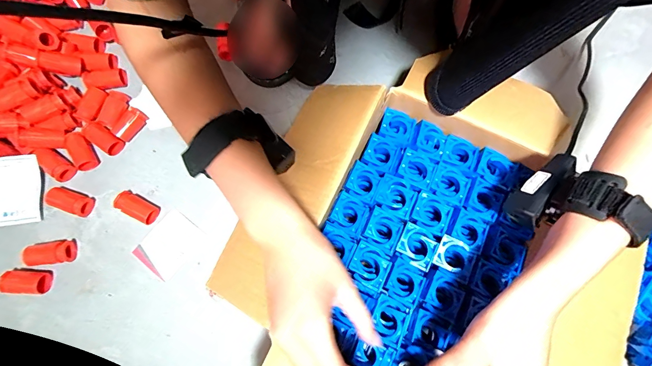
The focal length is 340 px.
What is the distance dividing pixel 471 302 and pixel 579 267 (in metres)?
0.119

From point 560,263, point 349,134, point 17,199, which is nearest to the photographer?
point 560,263

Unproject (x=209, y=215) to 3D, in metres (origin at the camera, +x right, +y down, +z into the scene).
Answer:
(-0.143, 0.040, 0.415)

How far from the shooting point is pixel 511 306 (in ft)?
0.794

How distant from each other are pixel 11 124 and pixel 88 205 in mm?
127

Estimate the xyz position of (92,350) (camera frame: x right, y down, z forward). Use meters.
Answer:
(-0.254, 0.182, 0.366)

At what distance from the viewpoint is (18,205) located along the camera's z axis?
403 mm

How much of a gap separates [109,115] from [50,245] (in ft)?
0.546

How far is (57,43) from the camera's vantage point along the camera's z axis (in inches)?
16.42

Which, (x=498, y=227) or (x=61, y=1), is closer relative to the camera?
(x=498, y=227)

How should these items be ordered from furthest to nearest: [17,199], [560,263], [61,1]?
[61,1]
[17,199]
[560,263]

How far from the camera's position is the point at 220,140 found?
27.3 centimetres

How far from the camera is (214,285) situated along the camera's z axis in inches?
13.62

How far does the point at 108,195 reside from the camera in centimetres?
41.7

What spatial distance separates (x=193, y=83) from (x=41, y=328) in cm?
34.0

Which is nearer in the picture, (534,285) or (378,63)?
(534,285)

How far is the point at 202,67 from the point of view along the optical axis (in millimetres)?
271

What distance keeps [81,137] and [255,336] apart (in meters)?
0.320

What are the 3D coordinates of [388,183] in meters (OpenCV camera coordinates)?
(0.068, 0.001, 0.367)

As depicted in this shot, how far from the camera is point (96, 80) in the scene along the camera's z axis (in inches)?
17.15

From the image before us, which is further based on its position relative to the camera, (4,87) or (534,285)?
(4,87)

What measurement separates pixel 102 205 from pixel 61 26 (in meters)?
0.261

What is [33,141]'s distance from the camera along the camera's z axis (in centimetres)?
39.5
